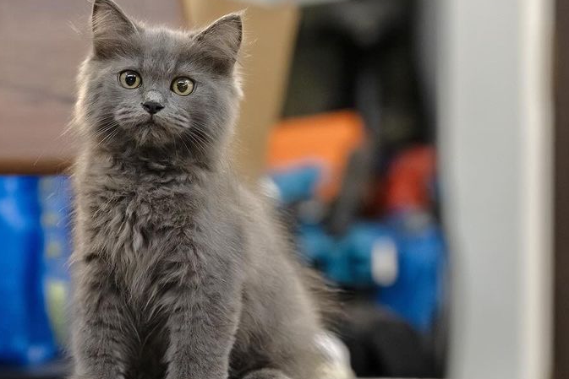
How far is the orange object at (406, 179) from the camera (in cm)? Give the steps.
Edges: (412, 147), (412, 211)
True span ≈ 22.2 cm
Apparent span = 211 - 147 = 64 px
Focal length ≈ 1000 px
Distance = focal length × true span / apparent span = 1000 × 22.2 / 64 = 346.9 cm
